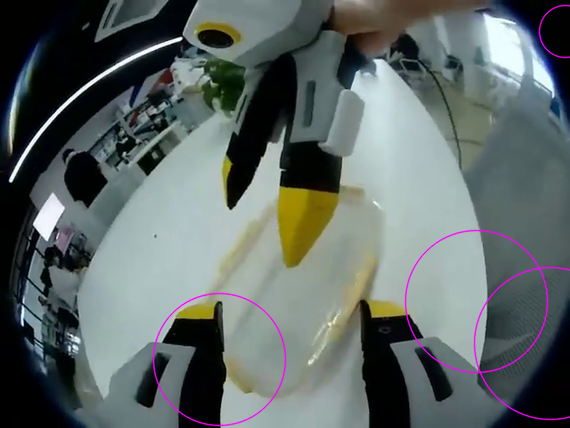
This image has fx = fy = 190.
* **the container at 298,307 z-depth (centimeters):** 18
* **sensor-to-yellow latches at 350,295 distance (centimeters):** 17
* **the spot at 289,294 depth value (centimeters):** 19
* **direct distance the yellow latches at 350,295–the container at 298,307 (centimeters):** 5
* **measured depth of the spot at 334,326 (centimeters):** 15
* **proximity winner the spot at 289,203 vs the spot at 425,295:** spot at 289,203
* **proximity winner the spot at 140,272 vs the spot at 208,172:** spot at 140,272
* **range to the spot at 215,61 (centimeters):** 50
